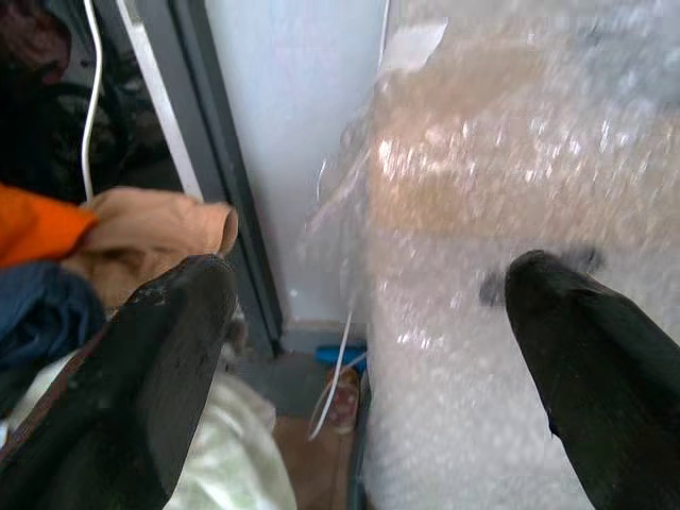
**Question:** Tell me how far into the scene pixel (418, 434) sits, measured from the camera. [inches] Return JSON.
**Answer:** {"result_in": 10.8}

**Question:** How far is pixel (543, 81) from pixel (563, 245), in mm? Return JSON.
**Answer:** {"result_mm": 68}

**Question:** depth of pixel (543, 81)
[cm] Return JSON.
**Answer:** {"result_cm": 17.1}

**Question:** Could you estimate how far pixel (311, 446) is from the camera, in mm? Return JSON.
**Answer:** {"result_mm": 906}

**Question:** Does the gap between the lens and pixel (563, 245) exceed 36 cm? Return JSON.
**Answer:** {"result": false}

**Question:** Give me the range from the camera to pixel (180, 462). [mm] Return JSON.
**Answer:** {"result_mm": 73}

